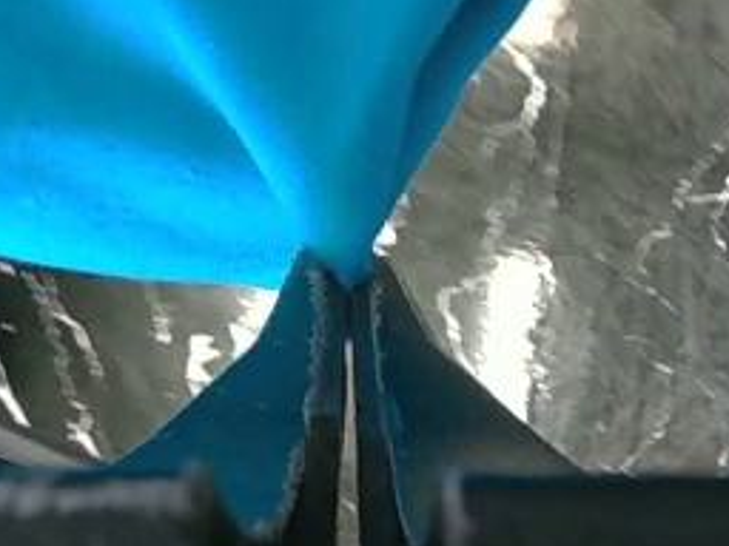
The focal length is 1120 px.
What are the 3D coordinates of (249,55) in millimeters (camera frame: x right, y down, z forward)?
(-17, -32, 160)

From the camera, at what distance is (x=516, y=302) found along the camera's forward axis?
0.27 meters

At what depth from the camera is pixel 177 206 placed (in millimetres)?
165

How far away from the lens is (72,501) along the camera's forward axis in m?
0.04

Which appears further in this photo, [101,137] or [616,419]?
[616,419]

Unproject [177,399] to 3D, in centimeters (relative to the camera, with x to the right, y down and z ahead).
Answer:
(-6.0, 4.0, 36.4)

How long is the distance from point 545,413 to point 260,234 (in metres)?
0.14

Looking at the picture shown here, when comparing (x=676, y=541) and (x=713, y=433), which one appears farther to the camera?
(x=713, y=433)

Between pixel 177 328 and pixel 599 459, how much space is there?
0.13 meters

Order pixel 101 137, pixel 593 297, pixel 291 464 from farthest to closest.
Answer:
pixel 593 297 > pixel 101 137 > pixel 291 464

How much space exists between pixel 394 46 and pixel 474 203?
4.11 inches

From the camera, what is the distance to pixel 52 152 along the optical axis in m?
0.17

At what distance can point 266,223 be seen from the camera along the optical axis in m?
0.16

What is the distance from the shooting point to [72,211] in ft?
0.56

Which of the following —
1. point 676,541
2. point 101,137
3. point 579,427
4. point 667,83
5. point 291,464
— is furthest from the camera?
point 579,427

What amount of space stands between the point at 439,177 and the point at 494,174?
0.01 metres

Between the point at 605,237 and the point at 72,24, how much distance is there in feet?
0.41

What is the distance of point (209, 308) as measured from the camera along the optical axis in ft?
1.07

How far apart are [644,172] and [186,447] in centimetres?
16.3

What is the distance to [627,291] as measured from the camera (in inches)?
9.85

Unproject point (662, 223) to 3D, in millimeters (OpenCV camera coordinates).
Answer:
(62, -11, 234)

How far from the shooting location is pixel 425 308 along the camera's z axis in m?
0.28

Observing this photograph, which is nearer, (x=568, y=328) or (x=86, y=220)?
(x=86, y=220)
